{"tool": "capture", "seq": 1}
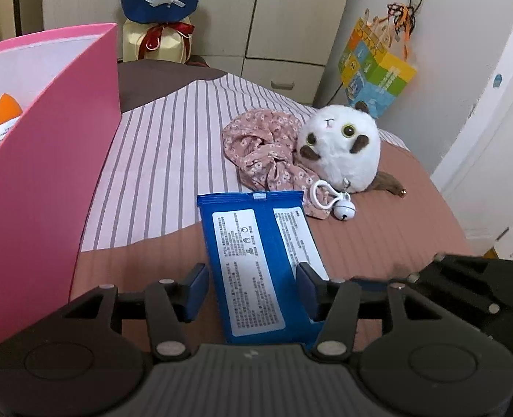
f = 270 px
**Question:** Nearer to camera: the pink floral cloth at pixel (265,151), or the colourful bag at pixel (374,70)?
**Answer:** the pink floral cloth

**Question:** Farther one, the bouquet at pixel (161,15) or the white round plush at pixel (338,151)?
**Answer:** the bouquet

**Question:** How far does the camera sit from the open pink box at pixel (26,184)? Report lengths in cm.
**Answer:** 8.8cm

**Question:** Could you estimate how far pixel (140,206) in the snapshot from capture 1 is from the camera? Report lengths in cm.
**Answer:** 19.6cm

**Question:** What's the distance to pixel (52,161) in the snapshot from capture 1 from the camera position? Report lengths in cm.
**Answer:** 11.4cm

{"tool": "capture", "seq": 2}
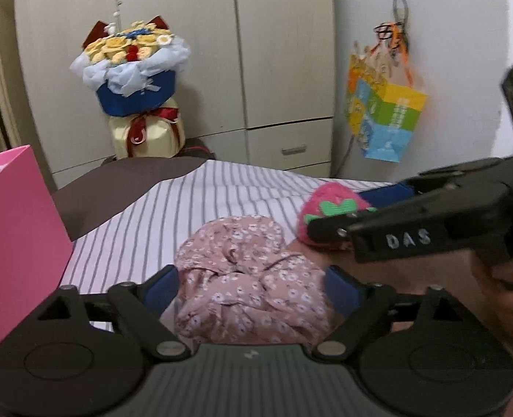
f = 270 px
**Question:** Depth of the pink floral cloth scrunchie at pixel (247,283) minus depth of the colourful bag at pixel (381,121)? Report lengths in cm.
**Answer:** -38.2cm

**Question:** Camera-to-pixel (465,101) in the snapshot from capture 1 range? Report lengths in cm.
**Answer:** 44.4cm

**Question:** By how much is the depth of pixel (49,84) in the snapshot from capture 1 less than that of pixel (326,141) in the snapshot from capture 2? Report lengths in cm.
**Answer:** 91.9cm

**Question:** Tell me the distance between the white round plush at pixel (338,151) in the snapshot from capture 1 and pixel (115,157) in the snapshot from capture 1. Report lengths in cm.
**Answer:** 19.4cm

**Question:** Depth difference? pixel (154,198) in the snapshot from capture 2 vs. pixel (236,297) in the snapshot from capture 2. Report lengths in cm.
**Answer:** 12.0cm

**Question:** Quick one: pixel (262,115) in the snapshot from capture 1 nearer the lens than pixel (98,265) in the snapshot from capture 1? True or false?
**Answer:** false

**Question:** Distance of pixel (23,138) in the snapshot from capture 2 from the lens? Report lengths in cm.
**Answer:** 73.9cm

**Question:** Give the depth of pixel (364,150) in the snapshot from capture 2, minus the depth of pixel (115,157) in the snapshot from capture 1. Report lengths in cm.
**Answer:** 38.2cm

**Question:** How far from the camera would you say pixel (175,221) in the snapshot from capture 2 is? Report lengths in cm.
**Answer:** 24.1cm

